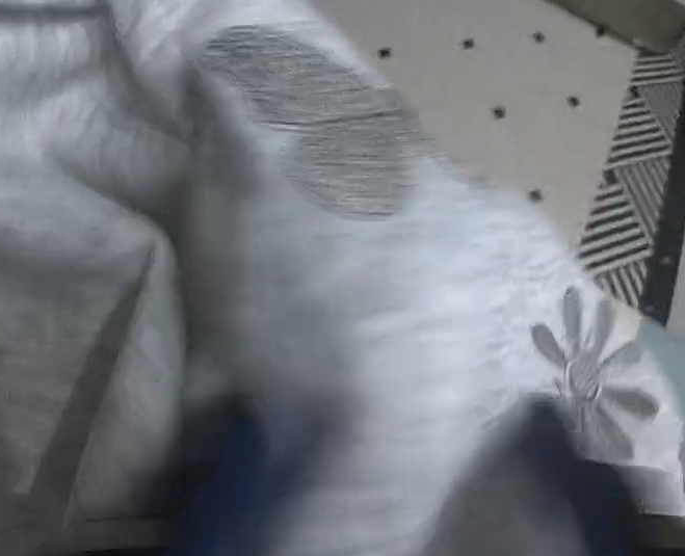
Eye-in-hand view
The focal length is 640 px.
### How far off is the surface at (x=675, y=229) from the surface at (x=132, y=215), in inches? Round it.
~34in

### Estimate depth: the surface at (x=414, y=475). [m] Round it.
~0.12m

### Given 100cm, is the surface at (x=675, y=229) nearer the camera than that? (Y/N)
Y

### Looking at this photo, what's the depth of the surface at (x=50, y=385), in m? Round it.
~0.17m

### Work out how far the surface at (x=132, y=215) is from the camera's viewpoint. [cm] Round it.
~17cm

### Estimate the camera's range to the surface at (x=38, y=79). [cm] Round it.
~17cm

